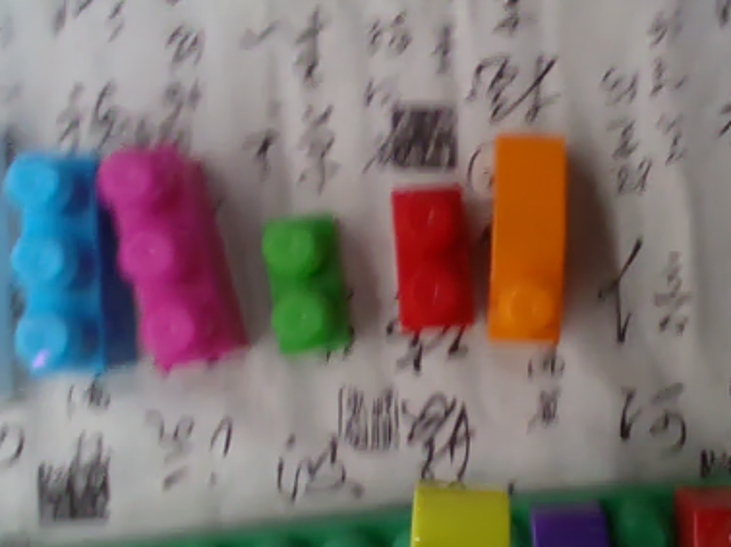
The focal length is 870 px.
* **true distance the orange brick near (528, 194) to the pink block near (149, 182):** 154 millimeters.
* **the orange brick near (528, 194) width estimate:** 31 millimeters.
* **true width of the green block near (300, 246):** 32 millimeters.
* **longest side of the pink block near (149, 182):** 87 millimeters.
